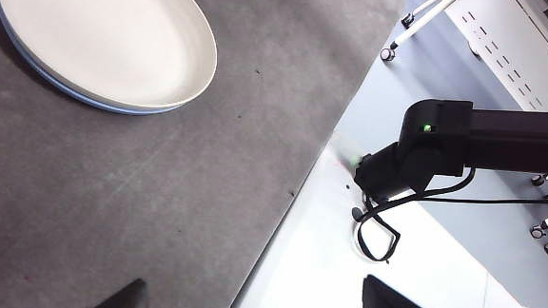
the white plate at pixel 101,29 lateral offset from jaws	left: 15.1 cm
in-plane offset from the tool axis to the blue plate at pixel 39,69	left: 17.8 cm, up: 3.6 cm
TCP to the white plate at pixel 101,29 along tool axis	34.3 cm
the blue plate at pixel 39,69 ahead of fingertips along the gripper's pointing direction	26.0 cm
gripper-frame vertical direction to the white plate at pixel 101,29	up
